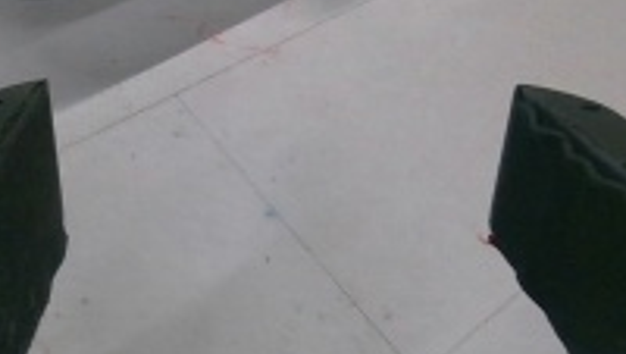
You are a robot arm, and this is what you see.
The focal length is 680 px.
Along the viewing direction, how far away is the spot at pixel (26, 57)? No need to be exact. 17 centimeters.
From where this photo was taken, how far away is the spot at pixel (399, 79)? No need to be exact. 20 centimeters.
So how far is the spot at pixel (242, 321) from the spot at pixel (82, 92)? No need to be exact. 7 centimeters.
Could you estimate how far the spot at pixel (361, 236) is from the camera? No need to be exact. 17 centimeters.
